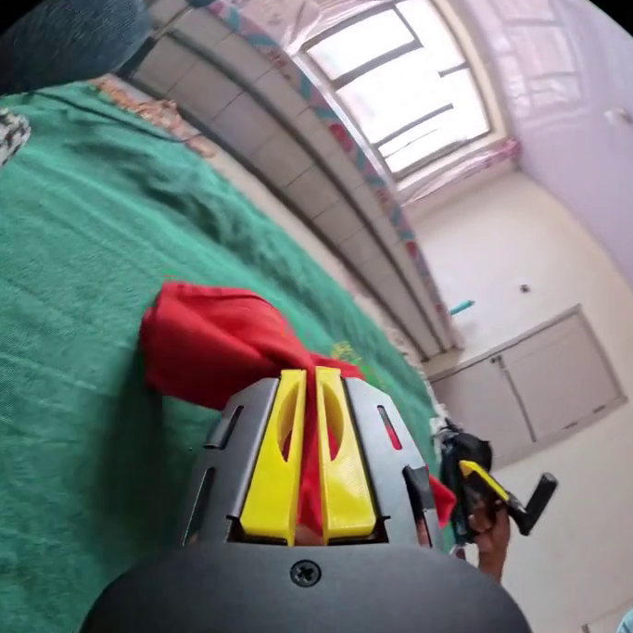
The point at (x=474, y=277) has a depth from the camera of 3.6 m.
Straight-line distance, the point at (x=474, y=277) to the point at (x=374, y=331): 3.5 m.
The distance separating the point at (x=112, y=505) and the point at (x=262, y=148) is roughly 1.6 m.
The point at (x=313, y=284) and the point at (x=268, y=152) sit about 1.1 m from each other.
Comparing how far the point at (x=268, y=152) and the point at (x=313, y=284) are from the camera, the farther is the point at (x=268, y=152).
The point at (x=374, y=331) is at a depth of 1.0 m.
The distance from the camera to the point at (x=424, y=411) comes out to 1.2 m.
